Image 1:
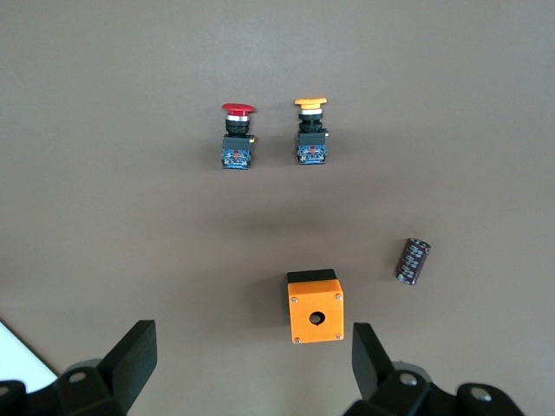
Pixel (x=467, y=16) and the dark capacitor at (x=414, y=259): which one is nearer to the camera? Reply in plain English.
Between pixel (x=467, y=16) and the dark capacitor at (x=414, y=259), the lens is nearest to pixel (x=467, y=16).

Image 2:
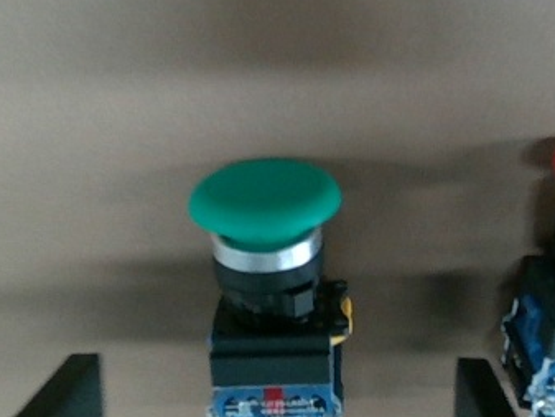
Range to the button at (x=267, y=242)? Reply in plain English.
The distance from the camera to the button at (x=267, y=242) is 16.1 centimeters.

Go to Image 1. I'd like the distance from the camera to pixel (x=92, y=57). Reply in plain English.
Pixel (x=92, y=57) lies at roughly 39.7 centimeters from the camera.

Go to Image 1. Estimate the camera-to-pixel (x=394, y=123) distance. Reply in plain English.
Pixel (x=394, y=123) is at a depth of 43.3 centimeters.

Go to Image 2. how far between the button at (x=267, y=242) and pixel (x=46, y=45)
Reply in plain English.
The actual distance between the button at (x=267, y=242) and pixel (x=46, y=45) is close to 8.1 centimeters.

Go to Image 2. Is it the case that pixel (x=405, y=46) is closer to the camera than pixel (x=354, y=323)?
Yes.

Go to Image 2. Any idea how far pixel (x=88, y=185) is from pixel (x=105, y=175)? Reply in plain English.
A string stretched from pixel (x=88, y=185) to pixel (x=105, y=175) would measure 0.6 centimeters.

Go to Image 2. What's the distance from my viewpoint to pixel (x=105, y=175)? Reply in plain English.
The estimated depth of pixel (x=105, y=175) from the camera is 18.7 centimeters.

